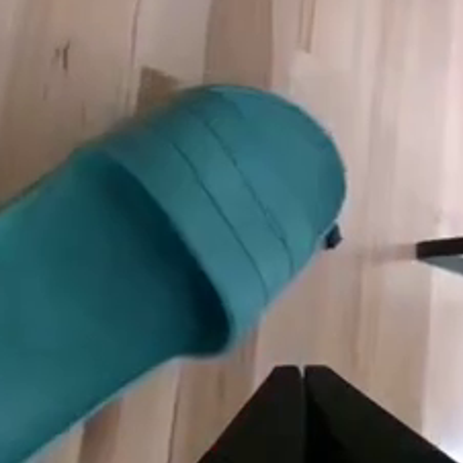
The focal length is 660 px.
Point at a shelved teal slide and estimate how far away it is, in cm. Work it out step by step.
Location: (121, 271)
Edges: (14, 200), (128, 385)
Size in the image = √((128 - 14)² + (385 - 200)²) = 217 px
Physical size ≈ 9.2 cm
Depth = focal length × physical size / size in the image = 660 × 9.2 / 217 = 28.0 cm
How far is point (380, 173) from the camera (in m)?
0.41
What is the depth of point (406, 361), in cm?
41.5
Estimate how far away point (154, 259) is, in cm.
30.0
